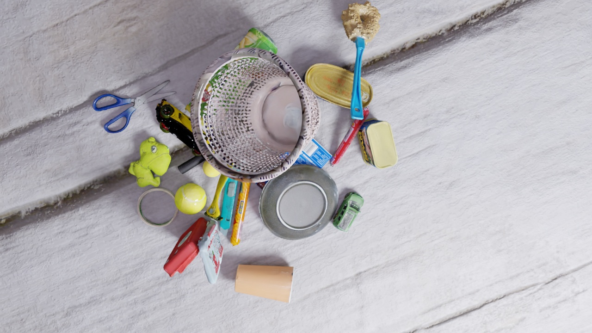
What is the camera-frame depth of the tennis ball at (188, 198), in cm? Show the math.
Edge pixels: (174, 198), (206, 198)
True size across the view ~ 6.7 cm
Size in the image = 206 - 174 = 32 px
Focal length ~ 420 px
Depth = focal length * true size / size in the image = 420 * 6.7 / 32 = 87.9 cm
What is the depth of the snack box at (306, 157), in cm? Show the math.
Edge pixels: (262, 188), (319, 143)
True size across the view ~ 15.8 cm
Size in the image = sqrt((319 - 262)**2 + (188 - 143)**2) = 73 px
Depth = focal length * true size / size in the image = 420 * 15.8 / 73 = 90.9 cm
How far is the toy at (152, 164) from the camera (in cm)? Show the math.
Edge pixels: (162, 143), (139, 186)
True size across the view ~ 10.2 cm
Size in the image = sqrt((162 - 139)**2 + (186 - 143)**2) = 49 px
Depth = focal length * true size / size in the image = 420 * 10.2 / 49 = 87.4 cm
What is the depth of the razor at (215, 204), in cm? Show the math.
Edge pixels: (207, 161), (209, 217)
True size across the view ~ 12.0 cm
Size in the image = sqrt((209 - 207)**2 + (217 - 161)**2) = 56 px
Depth = focal length * true size / size in the image = 420 * 12.0 / 56 = 90.0 cm
